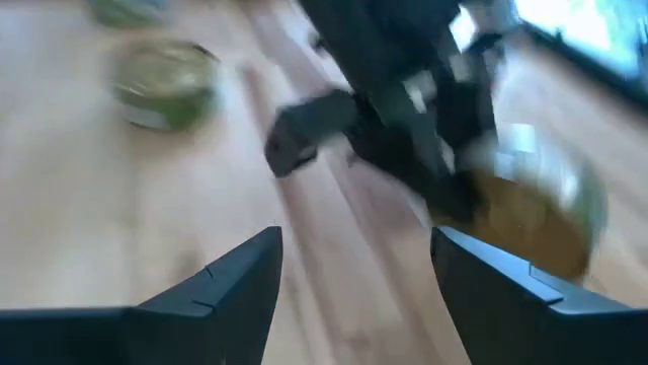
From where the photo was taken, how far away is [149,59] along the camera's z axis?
0.27 meters

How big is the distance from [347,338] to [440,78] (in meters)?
0.15

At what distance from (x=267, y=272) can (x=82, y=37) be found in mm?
396

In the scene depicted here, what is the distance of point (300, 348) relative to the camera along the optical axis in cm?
16.8

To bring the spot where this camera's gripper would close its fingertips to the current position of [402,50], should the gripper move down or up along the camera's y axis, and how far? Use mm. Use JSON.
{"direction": "up", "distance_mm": 85}

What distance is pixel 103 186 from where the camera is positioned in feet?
0.72

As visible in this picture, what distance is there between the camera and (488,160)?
0.17 meters

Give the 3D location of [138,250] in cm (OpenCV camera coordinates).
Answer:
(-11.3, 4.0, 19.3)

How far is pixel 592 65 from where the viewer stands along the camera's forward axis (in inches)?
15.92

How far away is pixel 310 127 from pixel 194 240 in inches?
4.53

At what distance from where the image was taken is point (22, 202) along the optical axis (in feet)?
0.68

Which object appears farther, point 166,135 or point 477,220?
point 166,135

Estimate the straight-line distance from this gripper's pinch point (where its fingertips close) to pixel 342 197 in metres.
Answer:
0.13

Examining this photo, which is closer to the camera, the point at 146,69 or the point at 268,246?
the point at 268,246

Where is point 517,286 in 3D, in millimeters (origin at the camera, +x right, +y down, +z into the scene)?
(38, 21, 66)

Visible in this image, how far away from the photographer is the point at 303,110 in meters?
0.14

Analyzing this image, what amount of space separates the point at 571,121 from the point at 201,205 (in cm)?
35.9

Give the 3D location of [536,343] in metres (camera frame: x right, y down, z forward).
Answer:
(0.038, 0.030, 0.060)

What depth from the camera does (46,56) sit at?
31.4 cm

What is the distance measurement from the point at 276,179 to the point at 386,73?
116 millimetres

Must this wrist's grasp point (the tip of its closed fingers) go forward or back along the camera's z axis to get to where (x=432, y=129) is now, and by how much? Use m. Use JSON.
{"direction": "forward", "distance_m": 0.063}

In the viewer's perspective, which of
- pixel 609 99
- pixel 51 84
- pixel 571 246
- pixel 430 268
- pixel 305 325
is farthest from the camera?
pixel 609 99

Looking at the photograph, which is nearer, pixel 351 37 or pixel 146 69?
pixel 351 37

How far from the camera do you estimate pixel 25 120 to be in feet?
0.83

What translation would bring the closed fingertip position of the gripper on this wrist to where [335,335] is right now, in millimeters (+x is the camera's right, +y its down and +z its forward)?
(-8, 62, 65)

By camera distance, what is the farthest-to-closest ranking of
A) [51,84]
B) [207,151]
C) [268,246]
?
[51,84] → [207,151] → [268,246]

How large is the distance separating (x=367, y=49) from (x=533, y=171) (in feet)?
0.33
